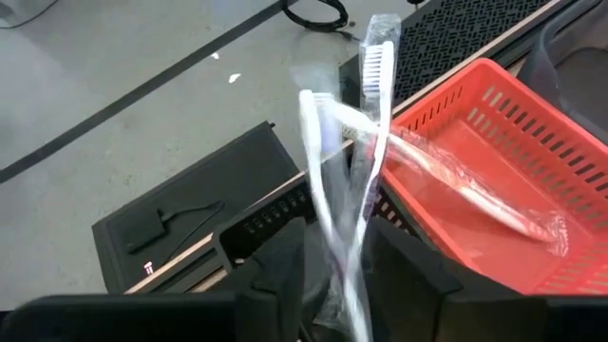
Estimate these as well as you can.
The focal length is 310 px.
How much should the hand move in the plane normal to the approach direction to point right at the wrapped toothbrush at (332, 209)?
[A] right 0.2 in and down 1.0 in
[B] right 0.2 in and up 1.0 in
A
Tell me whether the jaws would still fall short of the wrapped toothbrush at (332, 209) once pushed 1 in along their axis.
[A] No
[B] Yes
B
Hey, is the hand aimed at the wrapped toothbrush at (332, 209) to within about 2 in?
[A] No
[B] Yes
B
